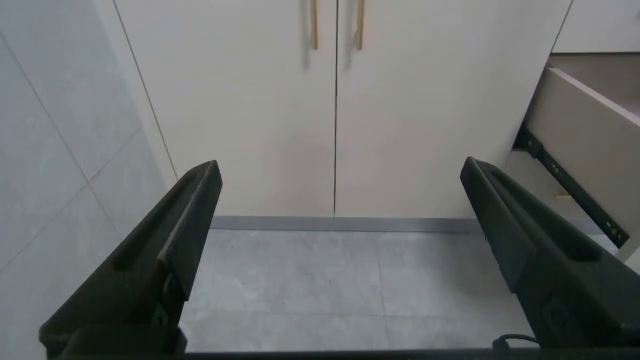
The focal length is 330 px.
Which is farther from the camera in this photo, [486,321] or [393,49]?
[486,321]

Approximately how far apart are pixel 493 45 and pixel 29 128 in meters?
0.707

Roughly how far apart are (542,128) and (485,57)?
177 millimetres

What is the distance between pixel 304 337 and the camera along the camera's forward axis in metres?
0.712

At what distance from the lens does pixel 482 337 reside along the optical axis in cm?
71.2

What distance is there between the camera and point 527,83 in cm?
59.0

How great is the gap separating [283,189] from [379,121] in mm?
274

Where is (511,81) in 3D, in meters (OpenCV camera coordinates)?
(0.351, -0.186, 0.589)

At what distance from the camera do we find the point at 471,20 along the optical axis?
528 mm

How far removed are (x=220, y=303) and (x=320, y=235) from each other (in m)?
0.305

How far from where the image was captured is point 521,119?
0.635 m

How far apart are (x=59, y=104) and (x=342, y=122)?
461 mm

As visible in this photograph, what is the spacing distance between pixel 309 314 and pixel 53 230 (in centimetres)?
51.1

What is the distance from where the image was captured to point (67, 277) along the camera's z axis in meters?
0.504

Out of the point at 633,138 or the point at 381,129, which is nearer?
the point at 633,138

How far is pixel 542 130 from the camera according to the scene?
0.605 meters

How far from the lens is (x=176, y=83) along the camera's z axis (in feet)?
2.002

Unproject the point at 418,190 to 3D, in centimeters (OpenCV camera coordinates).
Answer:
(23.5, 1.4, 76.5)

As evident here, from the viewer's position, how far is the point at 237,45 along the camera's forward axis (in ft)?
1.854

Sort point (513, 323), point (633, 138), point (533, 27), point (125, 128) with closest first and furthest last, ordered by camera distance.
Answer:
point (633, 138) < point (533, 27) < point (125, 128) < point (513, 323)

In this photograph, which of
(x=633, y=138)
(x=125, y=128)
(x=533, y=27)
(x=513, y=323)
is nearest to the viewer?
(x=633, y=138)

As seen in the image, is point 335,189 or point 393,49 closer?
point 393,49

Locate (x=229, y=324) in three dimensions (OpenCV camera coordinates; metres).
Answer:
(-0.197, 0.313, 0.735)
